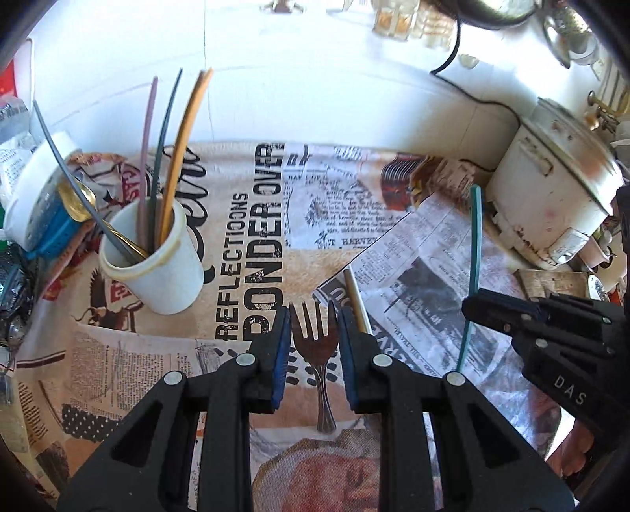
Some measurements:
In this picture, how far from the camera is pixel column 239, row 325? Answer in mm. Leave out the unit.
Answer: 224
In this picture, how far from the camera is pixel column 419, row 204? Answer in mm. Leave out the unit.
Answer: 367
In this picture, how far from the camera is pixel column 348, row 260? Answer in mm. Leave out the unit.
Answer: 284
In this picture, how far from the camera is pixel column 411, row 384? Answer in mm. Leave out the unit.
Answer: 64
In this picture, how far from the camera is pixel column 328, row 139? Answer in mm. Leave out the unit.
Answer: 350
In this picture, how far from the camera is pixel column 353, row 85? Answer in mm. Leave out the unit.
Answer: 279
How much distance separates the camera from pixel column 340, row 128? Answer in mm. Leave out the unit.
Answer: 336
